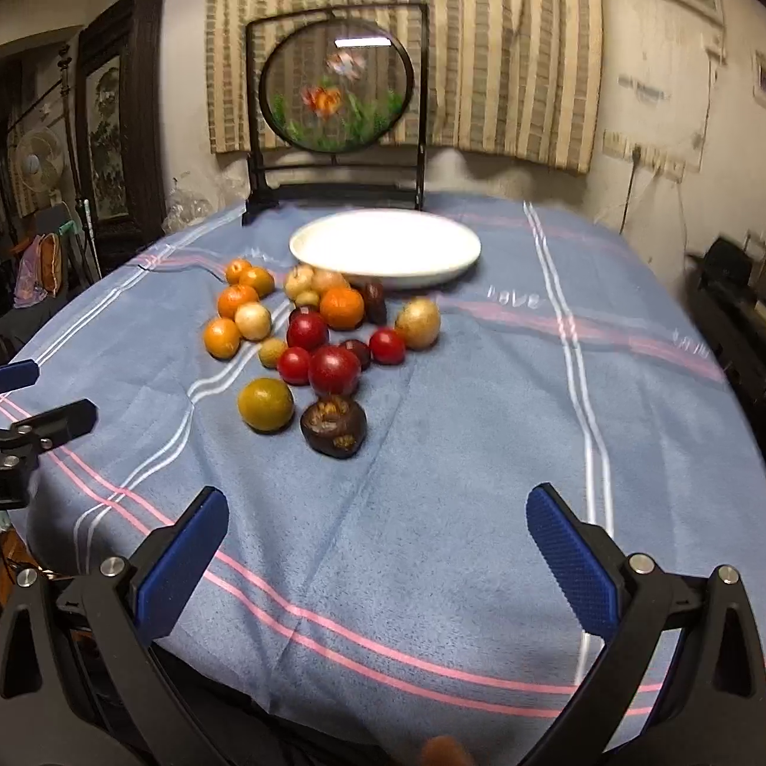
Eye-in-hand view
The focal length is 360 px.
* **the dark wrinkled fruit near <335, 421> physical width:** 45 mm
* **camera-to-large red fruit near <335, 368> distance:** 265 mm
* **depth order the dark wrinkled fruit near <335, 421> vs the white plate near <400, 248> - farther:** The white plate
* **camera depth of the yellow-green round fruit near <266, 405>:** 244 mm
